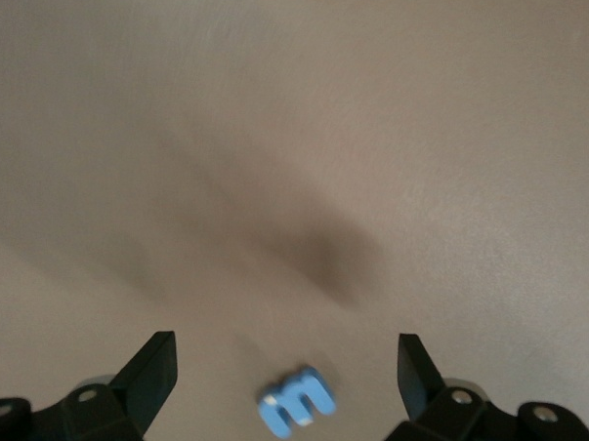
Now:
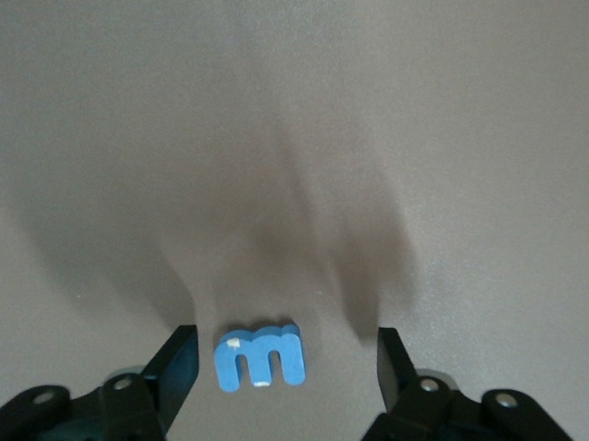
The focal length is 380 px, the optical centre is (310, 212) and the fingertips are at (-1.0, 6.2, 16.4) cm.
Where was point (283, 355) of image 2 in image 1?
[310, 395]
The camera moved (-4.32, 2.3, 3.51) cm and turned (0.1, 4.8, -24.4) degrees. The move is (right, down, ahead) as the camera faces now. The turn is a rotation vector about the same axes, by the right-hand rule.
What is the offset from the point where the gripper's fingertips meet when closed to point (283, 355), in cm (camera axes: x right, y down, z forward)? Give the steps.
Same point in image 1: (310, 395)
Lens distortion: small
With the camera's turn undone = (310, 395) rotated by (-0.1, -4.8, 24.4) degrees = (202, 375)
Shift in x = 202 − 283 = -81 px
Pixels from centre = 202 − 310 = -108 px
Depth = (focal length × move right − pixels from centre × move ahead) / shift = (380 × (-4.32) − (-108) × 3.51) / (-81) = (-1641.6 − (-379.08)) / (-81) = -1262.52 / (-81) = 15.6 cm
Right of the camera = (x − centre x) × depth / focal length = (283 − 310) × 15.6 / 380 = -1.1 cm
Down from the camera = (y − centre y) × depth / focal length = (355 − 212) × 15.6 / 380 = 5.9 cm
From the fingertips = (right, down, depth) − fingertips = (-1.1, 5.9, 15.6) − (-1.0, 6.2, 16.4) = (-0.1, -0.3, -0.8) cm
Between the fingers? yes
